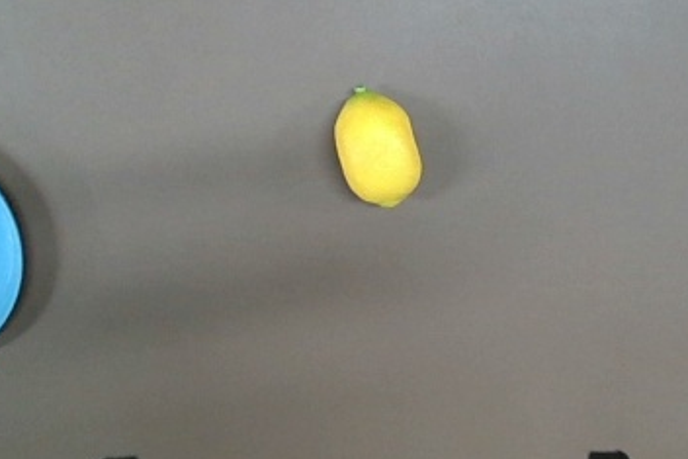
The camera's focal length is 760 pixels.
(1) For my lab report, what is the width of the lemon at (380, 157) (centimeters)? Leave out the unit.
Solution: 5.8
